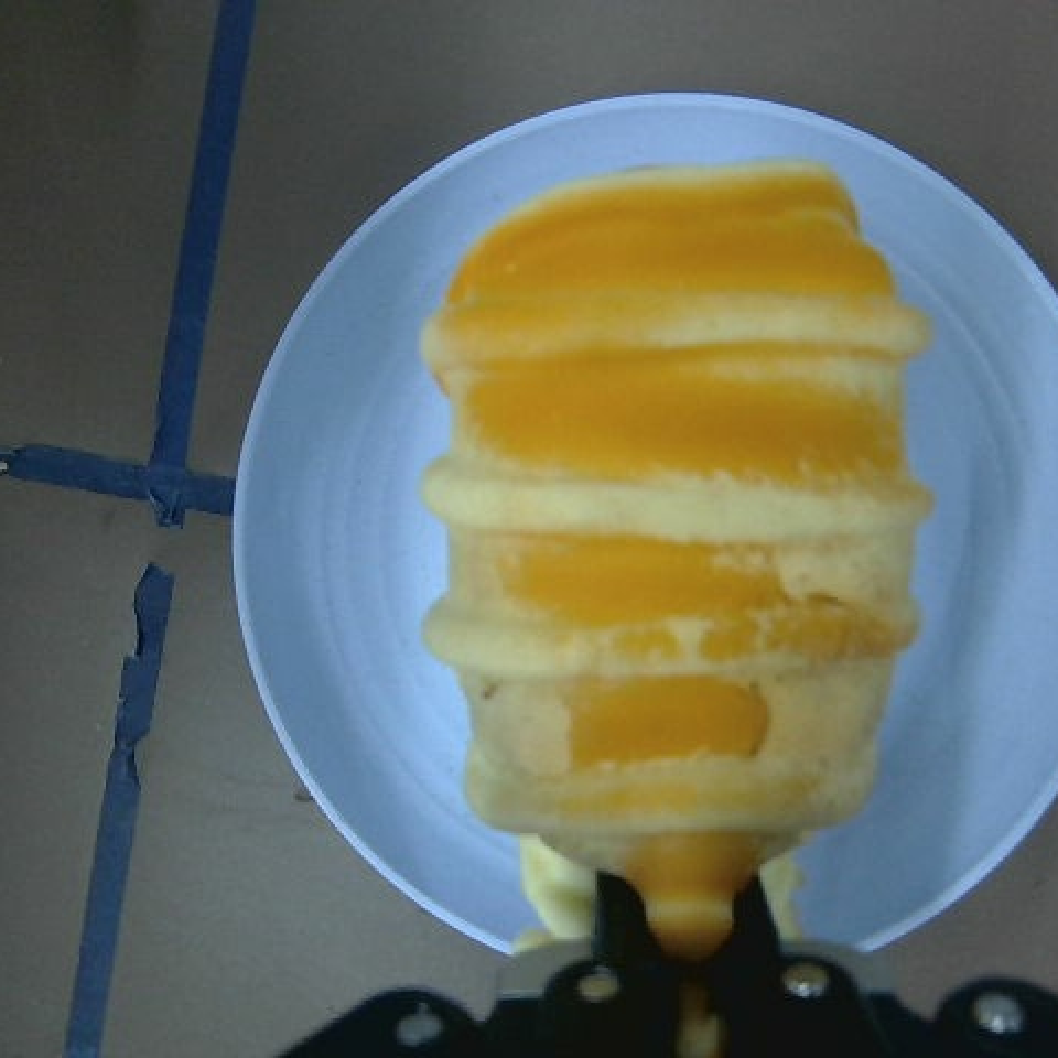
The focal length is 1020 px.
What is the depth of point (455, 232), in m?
0.24
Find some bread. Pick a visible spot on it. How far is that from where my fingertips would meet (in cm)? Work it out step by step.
Where the fingertips would meet: at (673, 905), depth ~ 16.0 cm
Bread: at (675, 494), depth ~ 12.9 cm
Forward = object depth - fingertip depth = 12.9 - 16.0 = -3.1 cm
Right of the fingertips ~ -0.2 cm
Down from the fingertips ~ -6.3 cm
Distance = sqrt(forward**2 + right**2 + down**2) = sqrt((-3.1)**2 + (-0.2)**2 + (-6.3)**2) = 7.0 cm
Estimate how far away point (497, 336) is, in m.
0.14
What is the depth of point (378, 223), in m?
0.23
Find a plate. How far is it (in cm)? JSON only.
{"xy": [1015, 439], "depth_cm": 23.2}
